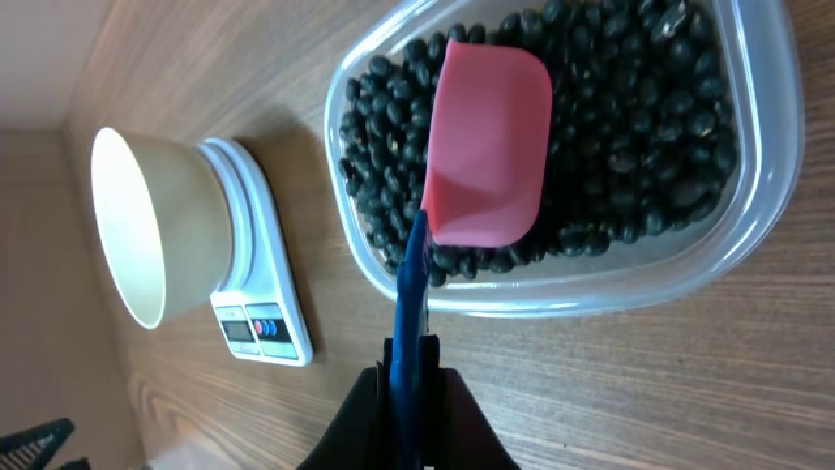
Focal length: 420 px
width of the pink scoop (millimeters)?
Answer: 38
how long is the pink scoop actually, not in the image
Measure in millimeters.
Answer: 65
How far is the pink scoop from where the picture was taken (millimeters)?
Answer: 134
